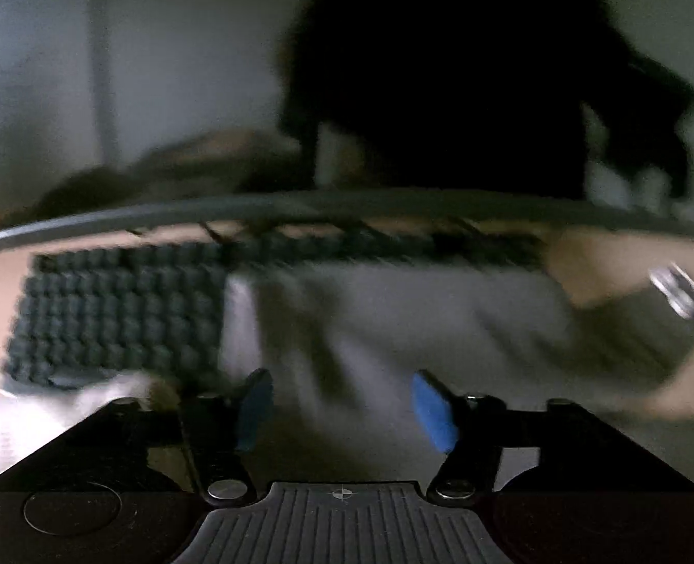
### closer to camera: point (96, 81) or point (558, 525)?
point (558, 525)

### How far off is point (528, 357) from whoever took this picture? In mm, please. Just the number.
224

### I want to know how far point (558, 525) is from point (528, 357). In mm, please. Just the number.
195

### For this image, determine the depth of point (34, 350). In mm, please. Just the number.
226

